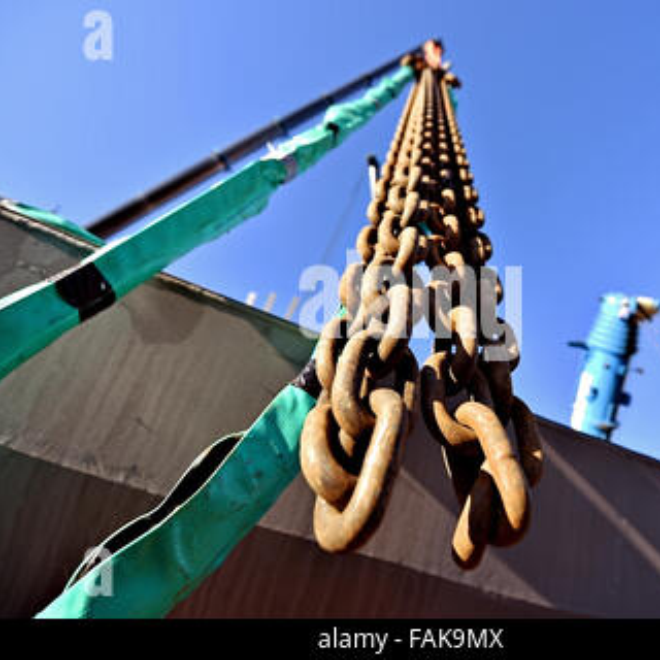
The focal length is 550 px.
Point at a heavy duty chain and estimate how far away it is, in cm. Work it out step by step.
Location: (388, 364)
Edge pixels: (421, 62), (454, 557)
Apparent size = √((454 - 421)² + (557 - 62)²) = 496 px
True size ≈ 172.8 cm
Depth = focal length · true size / apparent size = 550 · 172.8 / 496 = 191.6 cm
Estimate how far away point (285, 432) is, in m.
2.23
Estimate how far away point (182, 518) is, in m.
2.08
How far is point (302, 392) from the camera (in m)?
2.30
